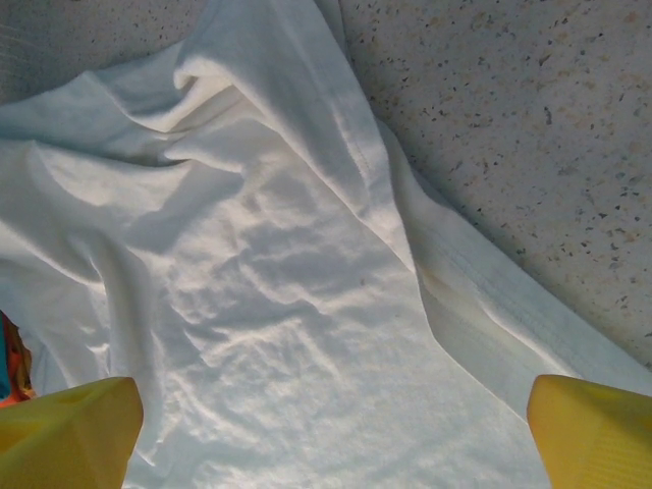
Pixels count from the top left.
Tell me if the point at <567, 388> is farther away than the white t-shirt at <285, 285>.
nope
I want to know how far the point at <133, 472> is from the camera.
Looks like 38.0 cm.
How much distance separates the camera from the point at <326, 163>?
Roughly 23.2 cm from the viewpoint.
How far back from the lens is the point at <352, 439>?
Looks like 23.8 cm.
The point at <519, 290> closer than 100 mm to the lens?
nope
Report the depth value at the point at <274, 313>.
It's 26.4 cm away.
